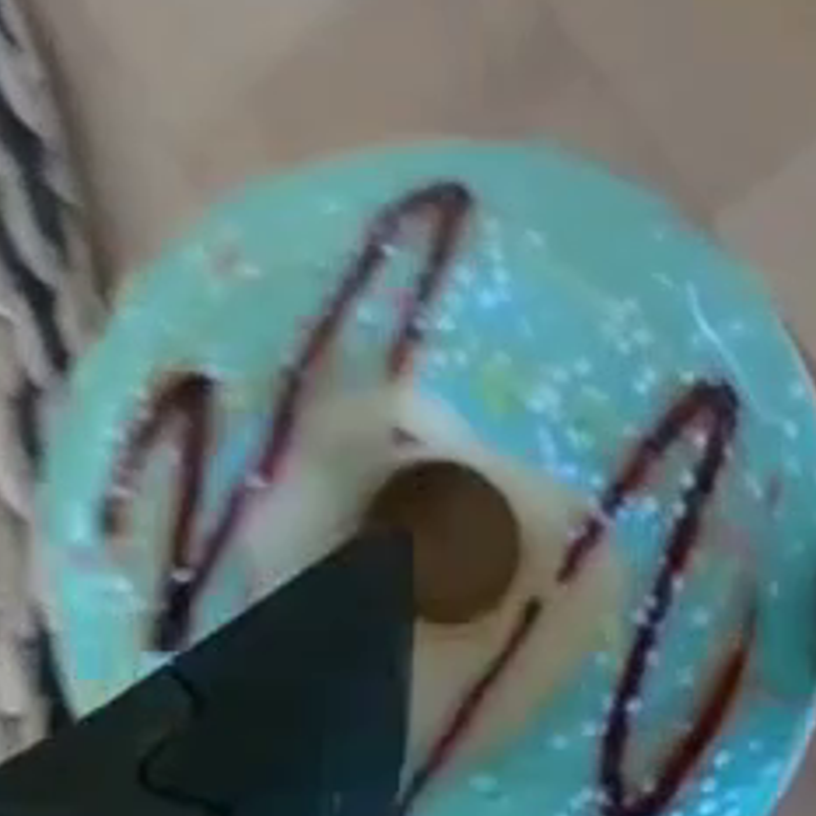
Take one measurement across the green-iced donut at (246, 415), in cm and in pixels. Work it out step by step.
Physical size ≈ 7.8 cm
Edges: (146, 266), (779, 802)
Size in pixels = √((779 - 146)² + (802 - 266)²) = 829 px
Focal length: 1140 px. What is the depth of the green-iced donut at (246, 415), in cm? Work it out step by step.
Depth = focal length · physical size / size in pixels = 1140 · 7.8 / 829 = 10.7 cm
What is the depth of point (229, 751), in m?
0.065
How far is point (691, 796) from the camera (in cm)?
10.1
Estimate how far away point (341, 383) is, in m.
0.103
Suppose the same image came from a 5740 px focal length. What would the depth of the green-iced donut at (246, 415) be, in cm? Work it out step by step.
Depth = focal length · physical size / size in pixels = 5740 · 7.8 / 829 = 54.0 cm
